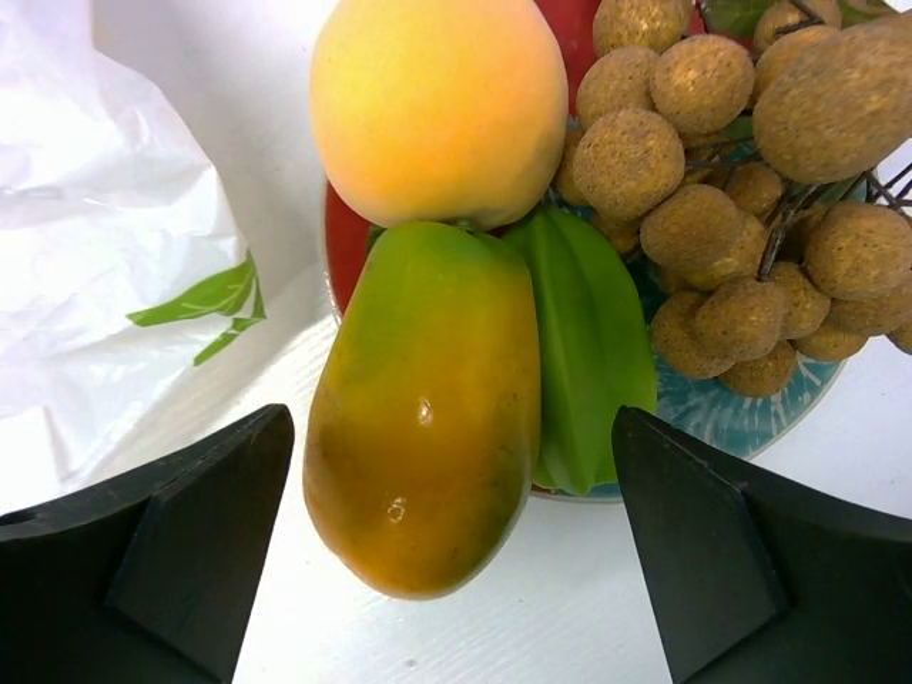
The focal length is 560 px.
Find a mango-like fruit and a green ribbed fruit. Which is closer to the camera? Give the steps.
Mango-like fruit: at (429, 429), depth ≈ 12.5 cm
Green ribbed fruit: at (592, 358), depth ≈ 16.1 cm
Comparison: 12.5 < 16.1
Closer: mango-like fruit
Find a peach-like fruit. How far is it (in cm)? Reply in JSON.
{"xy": [435, 107], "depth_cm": 13.1}
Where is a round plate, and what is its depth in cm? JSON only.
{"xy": [741, 406], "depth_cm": 21.0}
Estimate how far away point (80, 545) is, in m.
0.07
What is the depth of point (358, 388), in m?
0.13
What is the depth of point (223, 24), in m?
0.22
